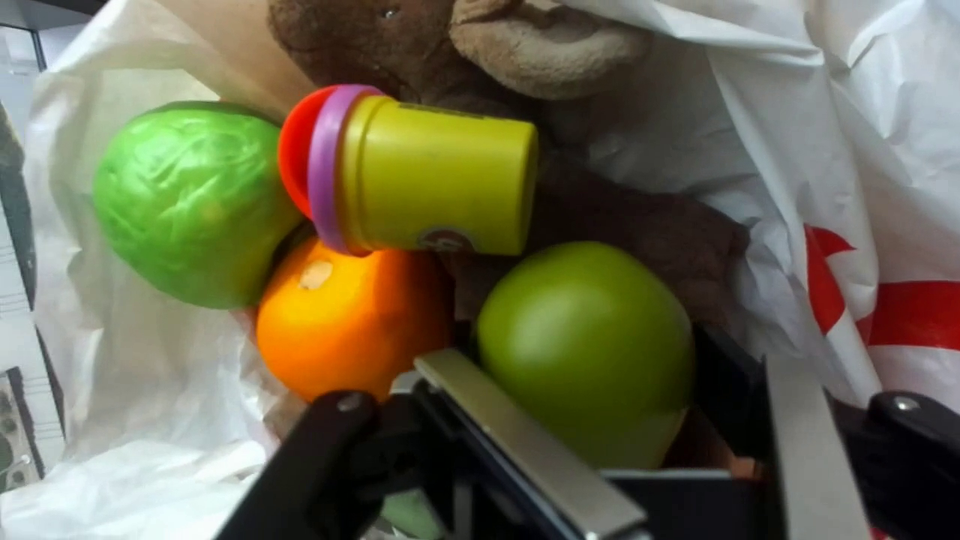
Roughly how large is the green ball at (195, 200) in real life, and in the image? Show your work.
True size ≈ 7.2 cm
Edges: (151, 284), (244, 109)
Size in the image = √((244 − 151)² + (284 − 109)²) = 198 px
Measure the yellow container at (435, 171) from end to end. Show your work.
True size ≈ 5.1 cm
Edges: (334, 169), (532, 198)
Size in the image = √((532 − 334)² + (198 − 169)²) = 200 px
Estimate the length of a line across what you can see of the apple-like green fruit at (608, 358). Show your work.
True size ≈ 6.0 cm
Edges: (509, 273), (681, 421)
Size in the image = √((681 − 509)² + (421 − 273)²) = 227 px
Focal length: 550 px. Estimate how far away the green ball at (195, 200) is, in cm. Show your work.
Distance = focal length × true size / size in the image = 550 × 7.2 / 198 = 20.0 cm
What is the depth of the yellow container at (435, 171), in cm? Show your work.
Distance = focal length × true size / size in the image = 550 × 5.1 / 200 = 14.0 cm
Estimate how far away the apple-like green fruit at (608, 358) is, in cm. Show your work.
Distance = focal length × true size / size in the image = 550 × 6.0 / 227 = 14.5 cm
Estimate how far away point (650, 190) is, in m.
0.190
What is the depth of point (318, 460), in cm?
9.2
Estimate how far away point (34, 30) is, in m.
1.045
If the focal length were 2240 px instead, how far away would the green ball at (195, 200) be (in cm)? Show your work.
Distance = focal length × true size / size in the image = 2240 × 7.2 / 198 = 81.5 cm
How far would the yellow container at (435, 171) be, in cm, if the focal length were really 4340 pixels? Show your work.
Distance = focal length × true size / size in the image = 4340 × 5.1 / 200 = 110.7 cm
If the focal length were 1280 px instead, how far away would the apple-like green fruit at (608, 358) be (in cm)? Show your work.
Distance = focal length × true size / size in the image = 1280 × 6.0 / 227 = 33.8 cm
